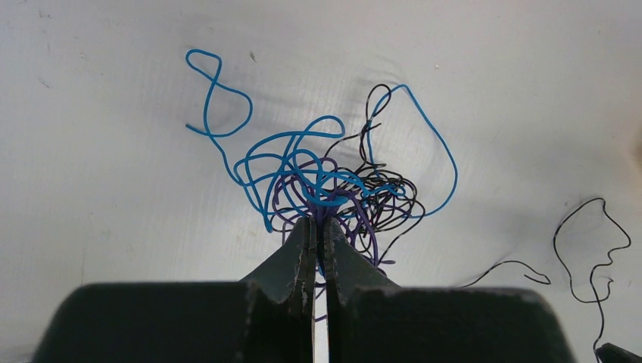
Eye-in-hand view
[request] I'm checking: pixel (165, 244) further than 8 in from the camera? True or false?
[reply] true
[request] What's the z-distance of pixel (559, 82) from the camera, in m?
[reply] The camera is 0.268 m from pixel (559, 82).
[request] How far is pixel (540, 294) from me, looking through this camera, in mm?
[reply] Maybe 327 mm.
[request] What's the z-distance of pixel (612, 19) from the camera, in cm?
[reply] About 26.2 cm from the camera.
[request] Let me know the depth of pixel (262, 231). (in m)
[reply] I'd estimate 0.260 m.
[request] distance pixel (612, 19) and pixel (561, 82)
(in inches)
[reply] Roughly 2.4 in.
